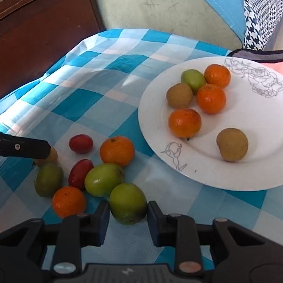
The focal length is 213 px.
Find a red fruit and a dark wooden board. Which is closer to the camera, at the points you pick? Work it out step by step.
Red fruit: pixel (81, 143), depth ~ 21.8 cm
Dark wooden board: pixel (1, 48), depth ~ 28.8 cm
Compare the depths: 21.8 < 28.8
Closer to the camera: red fruit
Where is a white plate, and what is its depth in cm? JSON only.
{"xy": [272, 134], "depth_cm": 17.7}
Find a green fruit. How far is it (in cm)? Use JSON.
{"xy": [128, 202], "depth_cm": 13.6}
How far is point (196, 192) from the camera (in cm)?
17.0
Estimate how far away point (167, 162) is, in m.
0.178
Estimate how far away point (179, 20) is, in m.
0.324
